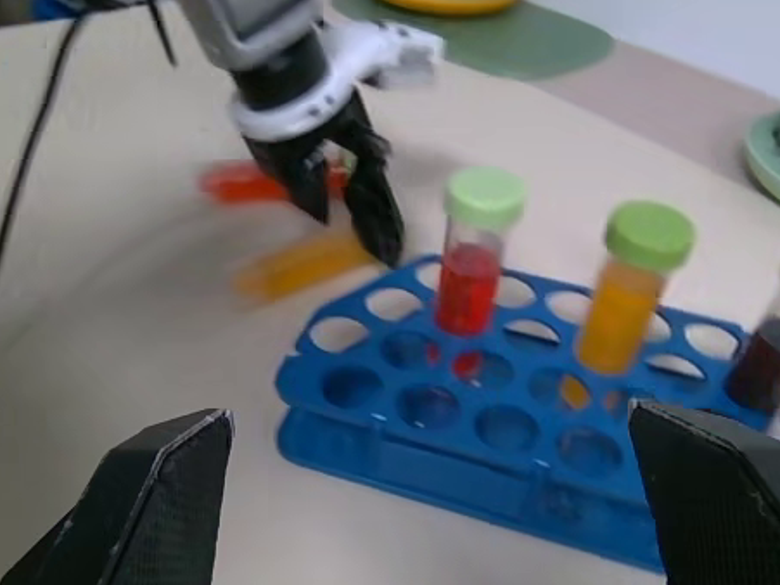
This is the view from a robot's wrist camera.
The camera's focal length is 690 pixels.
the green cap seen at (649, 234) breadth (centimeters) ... 3.2
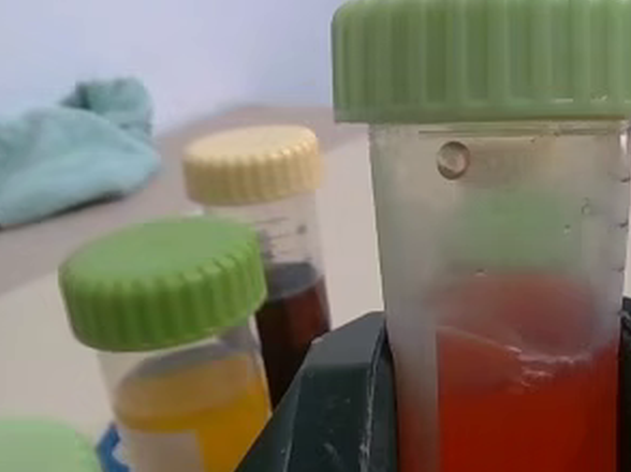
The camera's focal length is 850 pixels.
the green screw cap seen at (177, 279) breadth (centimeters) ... 3.3
